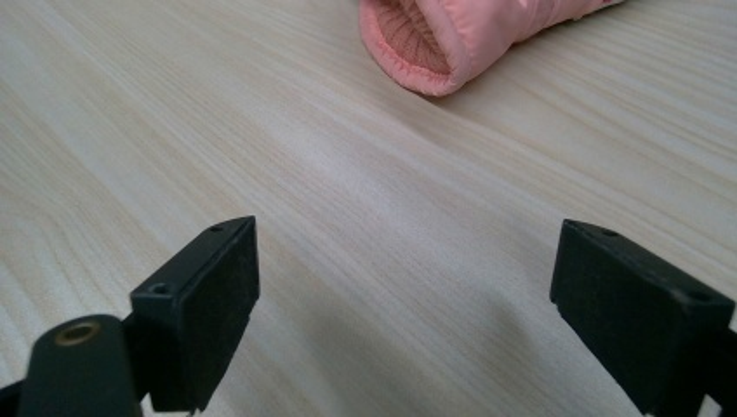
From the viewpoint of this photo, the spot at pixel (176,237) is 0.134 m away.
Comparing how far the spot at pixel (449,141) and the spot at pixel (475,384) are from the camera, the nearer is the spot at pixel (475,384).
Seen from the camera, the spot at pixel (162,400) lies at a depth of 0.064 m.
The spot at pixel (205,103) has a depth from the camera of 0.164 m.
